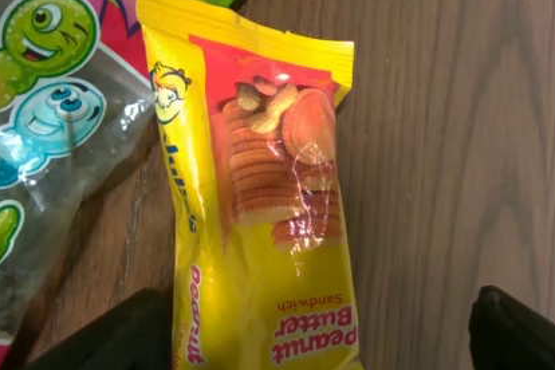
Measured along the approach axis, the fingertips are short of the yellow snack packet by 0.032m.
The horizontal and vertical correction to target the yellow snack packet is 0.015m to the left and 0.045m up.
